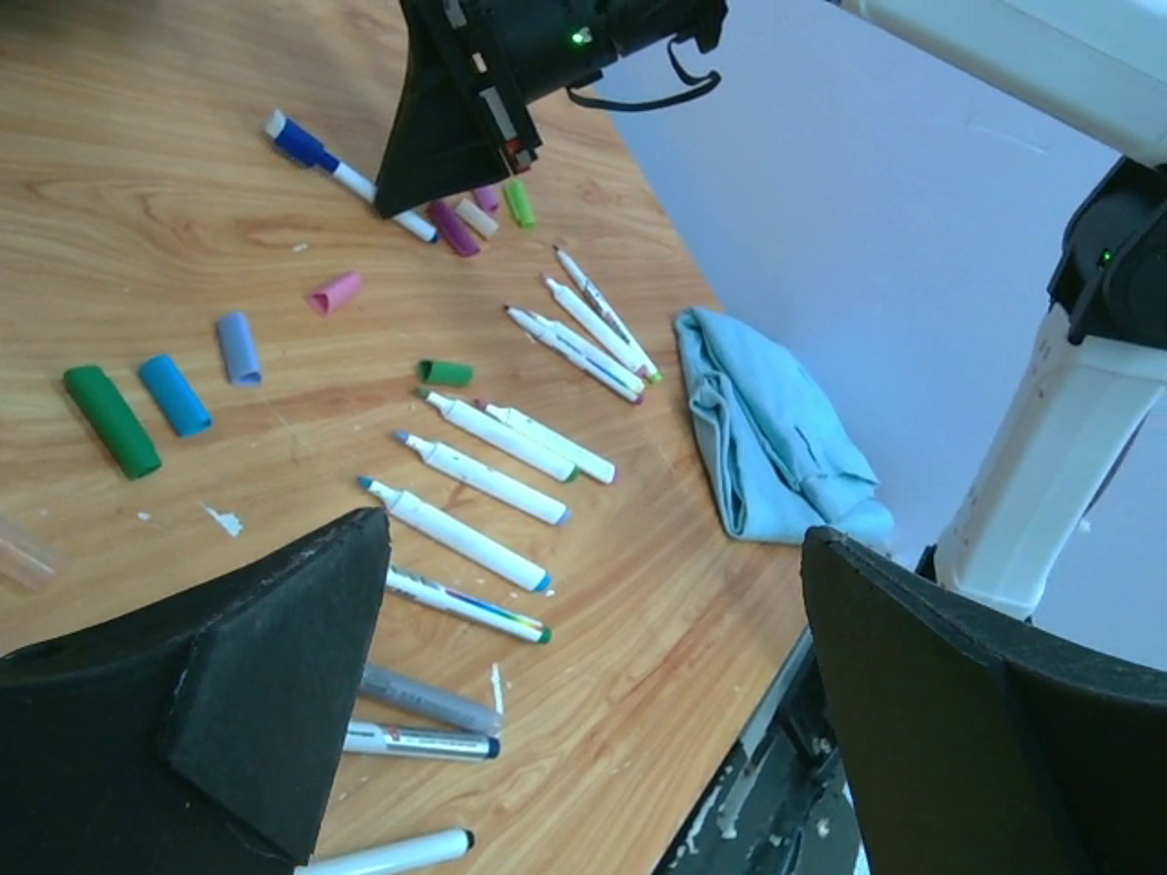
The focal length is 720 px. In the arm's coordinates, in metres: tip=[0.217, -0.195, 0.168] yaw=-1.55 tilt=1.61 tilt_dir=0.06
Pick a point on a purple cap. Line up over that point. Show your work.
Purple cap: at (245, 372)
Going straight down, the gripper lands at: (249, 734)
Error right in the picture ≈ -0.055 m
Error up in the picture ≈ 0.129 m
Picture right, in the arm's axes = (cos(yaw), sin(yaw)) = (cos(-1.55), sin(-1.55)) = (0.021, -1.000)
Picture up, in the arm's axes = (-sin(yaw), cos(yaw)) = (1.000, 0.021)
Move = error right × picture right + error up × picture up = -0.055 × (0.021, -1.000) + 0.129 × (1.000, 0.021) = (0.128, 0.058) m
Goal = tip + move = (0.217, -0.195) + (0.128, 0.058) = (0.345, -0.137) m
Length of the move = √(0.128² + 0.058²) = 0.141 m
Lined up before the move (within 0.02 m)? 0.141 ≥ 0.02, so no
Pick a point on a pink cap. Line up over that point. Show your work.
Pink cap: at (334, 292)
Going straight down, the gripper lands at: (249, 734)
Error right in the picture ≈ -0.038 m (measured in the arm's xy plane; from this camera angle, the point appears right of the landing spot)
Error up in the picture ≈ 0.202 m
Picture right, in the arm's axes = (cos(yaw), sin(yaw)) = (cos(-1.55), sin(-1.55)) = (0.021, -1.000)
Picture up, in the arm's axes = (-sin(yaw), cos(yaw)) = (1.000, 0.021)
Move = error right × picture right + error up × picture up = -0.038 × (0.021, -1.000) + 0.202 × (1.000, 0.021) = (0.201, 0.042) m
Goal = tip + move = (0.217, -0.195) + (0.201, 0.042) = (0.418, -0.153) m
Length of the move = √(0.201² + 0.042²) = 0.205 m
Lined up before the move (within 0.02 m)? 0.205 ≥ 0.02, so no
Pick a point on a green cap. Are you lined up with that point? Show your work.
Green cap: at (95, 392)
Going straight down, the gripper lands at: (249, 734)
Error right in the picture ≈ -0.093 m
Error up in the picture ≈ 0.086 m
Picture right, in the arm's axes = (cos(yaw), sin(yaw)) = (cos(-1.55), sin(-1.55)) = (0.021, -1.000)
Picture up, in the arm's axes = (-sin(yaw), cos(yaw)) = (1.000, 0.021)
Move = error right × picture right + error up × picture up = -0.093 × (0.021, -1.000) + 0.086 × (1.000, 0.021) = (0.084, 0.095) m
Goal = tip + move = (0.217, -0.195) + (0.084, 0.095) = (0.301, -0.100) m
Length of the move = √(0.084² + 0.095²) = 0.127 m
Lined up (within 0.02 m)? 0.127 ≥ 0.02, so no
